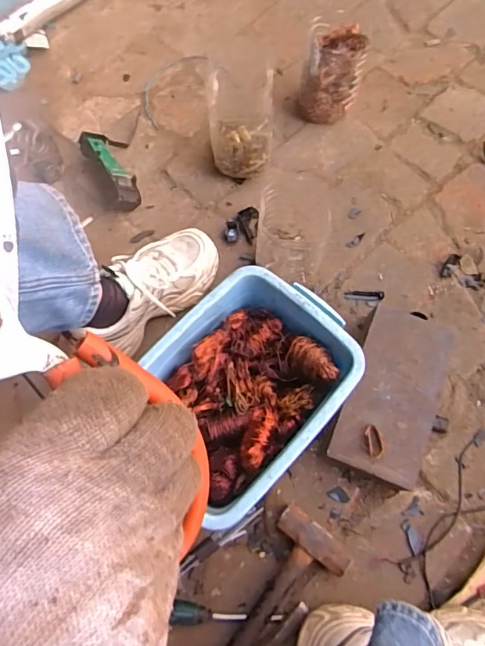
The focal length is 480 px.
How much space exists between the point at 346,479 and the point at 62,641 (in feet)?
1.825

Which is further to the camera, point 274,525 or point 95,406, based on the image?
point 274,525

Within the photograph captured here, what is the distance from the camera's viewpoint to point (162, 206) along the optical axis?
0.792 metres

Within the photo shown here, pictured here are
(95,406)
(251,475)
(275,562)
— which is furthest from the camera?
(275,562)

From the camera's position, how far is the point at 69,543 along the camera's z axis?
138mm

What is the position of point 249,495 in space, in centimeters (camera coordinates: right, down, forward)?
(0.7, 17.4, 48.7)

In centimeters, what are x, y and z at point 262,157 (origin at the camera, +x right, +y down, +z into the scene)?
(3.1, -25.7, 75.0)

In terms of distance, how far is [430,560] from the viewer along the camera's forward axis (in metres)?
0.597

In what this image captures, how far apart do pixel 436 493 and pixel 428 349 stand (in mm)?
188

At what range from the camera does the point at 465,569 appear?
59.4 cm

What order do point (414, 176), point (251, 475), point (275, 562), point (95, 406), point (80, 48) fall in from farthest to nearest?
point (80, 48) → point (414, 176) → point (275, 562) → point (251, 475) → point (95, 406)

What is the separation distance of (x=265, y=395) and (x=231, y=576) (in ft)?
0.781

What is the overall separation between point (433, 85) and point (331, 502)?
2.375ft

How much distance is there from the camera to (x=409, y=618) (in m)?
0.393

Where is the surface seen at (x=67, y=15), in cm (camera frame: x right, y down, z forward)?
(-33.3, -58.6, 91.9)

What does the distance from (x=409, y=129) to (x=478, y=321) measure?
0.353 metres

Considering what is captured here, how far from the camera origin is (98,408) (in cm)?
15.7

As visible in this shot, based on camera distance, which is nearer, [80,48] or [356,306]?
[356,306]

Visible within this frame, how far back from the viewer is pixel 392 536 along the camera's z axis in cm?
61.5

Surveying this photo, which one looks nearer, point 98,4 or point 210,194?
point 210,194

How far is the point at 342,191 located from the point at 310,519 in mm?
499

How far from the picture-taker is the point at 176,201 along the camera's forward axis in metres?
0.794

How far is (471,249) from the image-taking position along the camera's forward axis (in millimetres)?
747
